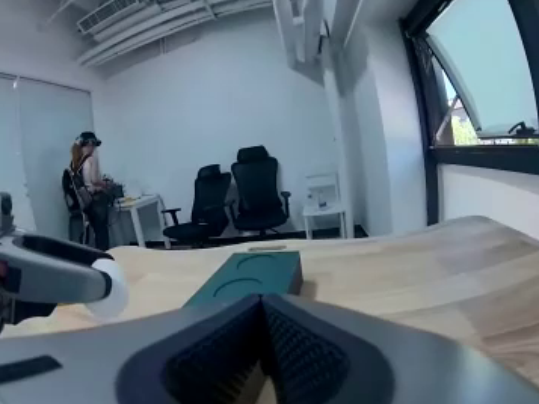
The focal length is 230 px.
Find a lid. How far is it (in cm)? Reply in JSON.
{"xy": [249, 279], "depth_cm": 37.2}
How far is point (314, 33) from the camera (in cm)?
167.8
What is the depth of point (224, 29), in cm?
248.3
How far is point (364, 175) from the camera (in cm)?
207.0
